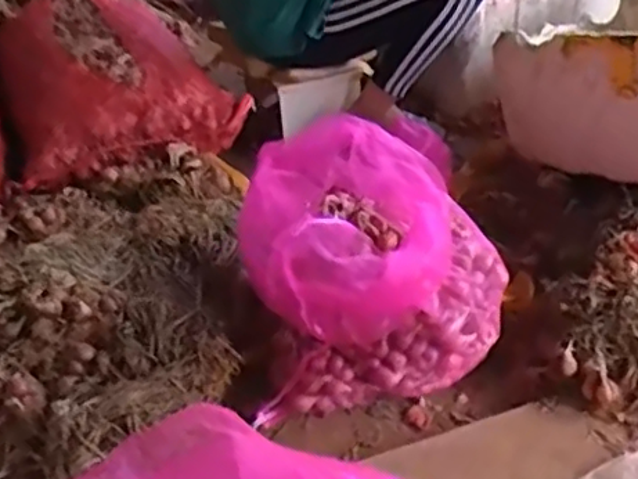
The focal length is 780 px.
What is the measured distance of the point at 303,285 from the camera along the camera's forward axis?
1.01 m

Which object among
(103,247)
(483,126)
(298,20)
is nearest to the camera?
(103,247)

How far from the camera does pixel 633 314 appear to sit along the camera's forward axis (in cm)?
105.9

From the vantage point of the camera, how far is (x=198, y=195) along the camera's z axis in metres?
1.37

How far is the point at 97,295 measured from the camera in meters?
1.10

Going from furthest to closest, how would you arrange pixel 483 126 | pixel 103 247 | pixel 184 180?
pixel 483 126 → pixel 184 180 → pixel 103 247

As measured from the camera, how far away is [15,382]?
1006 mm

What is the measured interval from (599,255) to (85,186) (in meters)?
0.89

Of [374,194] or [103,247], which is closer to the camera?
[374,194]

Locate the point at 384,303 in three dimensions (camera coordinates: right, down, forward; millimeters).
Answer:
(82, 81, 983)

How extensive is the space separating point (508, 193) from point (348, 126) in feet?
1.64

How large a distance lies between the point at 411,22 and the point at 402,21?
1.9 cm

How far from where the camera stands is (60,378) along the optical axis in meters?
1.05

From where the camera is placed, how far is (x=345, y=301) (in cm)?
100.8

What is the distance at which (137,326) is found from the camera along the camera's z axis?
3.545ft

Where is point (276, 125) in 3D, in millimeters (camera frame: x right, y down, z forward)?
(-94, -252, 1716)

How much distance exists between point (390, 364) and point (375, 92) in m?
0.76

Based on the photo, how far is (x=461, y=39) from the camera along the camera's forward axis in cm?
170.2

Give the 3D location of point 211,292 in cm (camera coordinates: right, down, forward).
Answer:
(-16.9, 8.3, 122.2)

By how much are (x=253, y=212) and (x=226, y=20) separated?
0.64 m

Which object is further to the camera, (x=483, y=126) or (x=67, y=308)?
(x=483, y=126)

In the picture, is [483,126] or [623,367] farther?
[483,126]

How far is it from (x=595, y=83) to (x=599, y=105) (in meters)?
0.04
